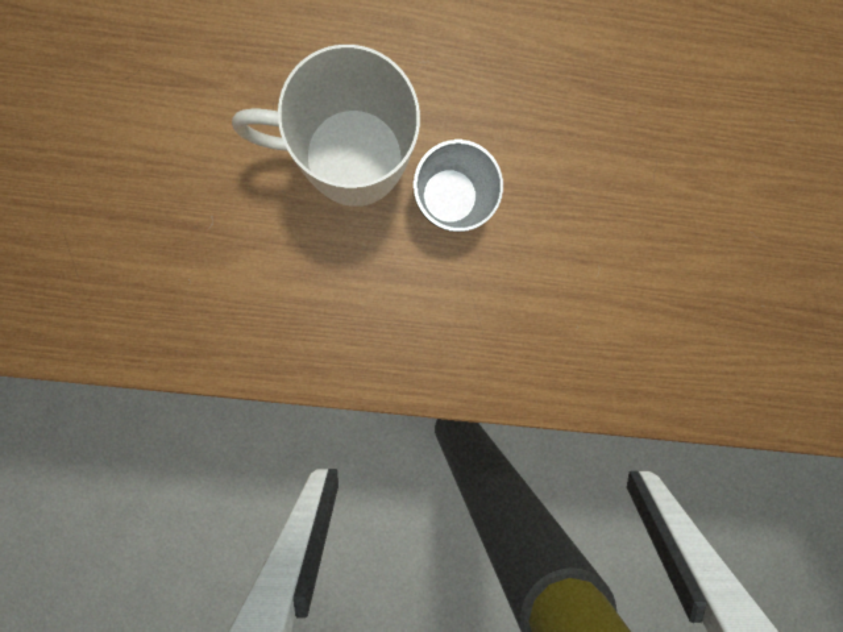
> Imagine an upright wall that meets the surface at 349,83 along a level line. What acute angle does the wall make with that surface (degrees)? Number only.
2
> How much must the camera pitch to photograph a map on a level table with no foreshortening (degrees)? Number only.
6
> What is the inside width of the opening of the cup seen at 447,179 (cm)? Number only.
6.7
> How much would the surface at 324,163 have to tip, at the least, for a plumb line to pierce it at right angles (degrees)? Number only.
0
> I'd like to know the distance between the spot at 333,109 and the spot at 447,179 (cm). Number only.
11.1
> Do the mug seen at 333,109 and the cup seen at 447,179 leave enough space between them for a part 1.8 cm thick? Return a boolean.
False
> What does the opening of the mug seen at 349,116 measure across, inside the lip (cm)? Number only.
8.8
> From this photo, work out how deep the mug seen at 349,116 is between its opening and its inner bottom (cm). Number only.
11.5
